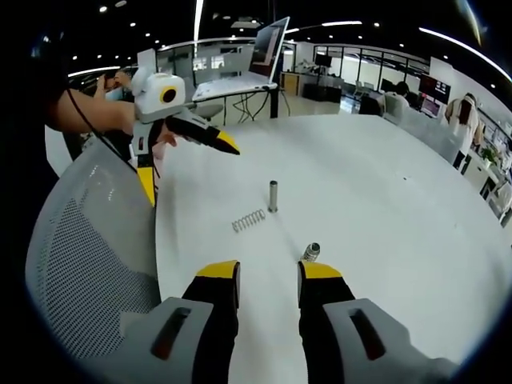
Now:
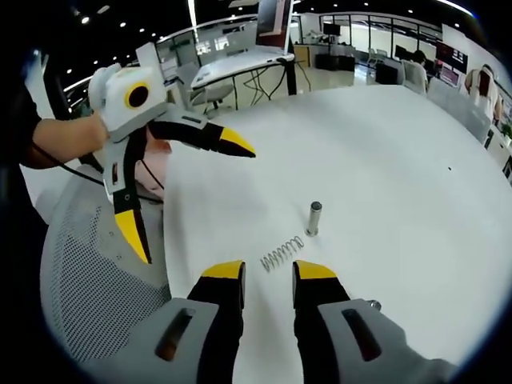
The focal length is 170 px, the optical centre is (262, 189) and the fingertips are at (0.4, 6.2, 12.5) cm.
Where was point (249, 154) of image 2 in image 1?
[235, 152]
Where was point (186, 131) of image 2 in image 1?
[193, 129]
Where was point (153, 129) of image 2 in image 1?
[168, 123]
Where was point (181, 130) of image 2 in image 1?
[190, 127]
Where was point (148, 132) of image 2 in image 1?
[164, 125]
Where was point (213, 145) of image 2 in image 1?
[210, 142]
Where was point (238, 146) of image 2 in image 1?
[228, 145]
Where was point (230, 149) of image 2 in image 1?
[222, 146]
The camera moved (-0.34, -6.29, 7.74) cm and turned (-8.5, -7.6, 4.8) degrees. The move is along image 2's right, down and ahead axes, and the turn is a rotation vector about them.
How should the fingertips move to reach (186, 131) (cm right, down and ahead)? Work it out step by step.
In image 1: (193, 129)
Lens distortion: too large to triangulate
Estimated depth ~ 16.5 cm
Right of the camera ~ -8.3 cm
Down from the camera ~ -6.4 cm
From the fingertips = (right, down, depth) - fingertips = (-8.3, -6.4, 16.5) - (0.4, 6.2, 12.5) = (-8.7, -12.6, 4.0) cm
If I closed now, would that point be between the fingertips? no
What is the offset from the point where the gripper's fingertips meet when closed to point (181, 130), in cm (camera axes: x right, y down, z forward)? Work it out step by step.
In image 1: (190, 127)
Lens distortion: too large to triangulate
Estimated depth ~ 16.3 cm
Right of the camera ~ -8.9 cm
Down from the camera ~ -6.6 cm
From the fingertips = (right, down, depth) - fingertips = (-8.9, -6.6, 16.3) - (0.4, 6.2, 12.5) = (-9.3, -12.8, 3.8) cm
If I closed now, would that point be between the fingertips? no
